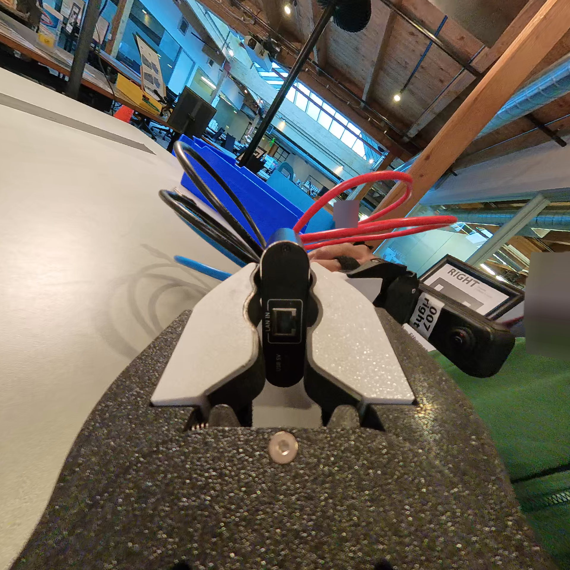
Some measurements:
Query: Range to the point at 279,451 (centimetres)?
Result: approx. 5.2 centimetres
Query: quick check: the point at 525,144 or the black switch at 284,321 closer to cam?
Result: the black switch at 284,321
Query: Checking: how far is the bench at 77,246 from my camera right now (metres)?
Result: approx. 0.210 metres
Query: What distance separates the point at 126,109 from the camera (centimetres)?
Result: approx. 331.2 centimetres
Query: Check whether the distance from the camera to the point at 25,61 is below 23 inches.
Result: no
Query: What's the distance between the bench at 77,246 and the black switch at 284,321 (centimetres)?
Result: approx. 21.1 centimetres
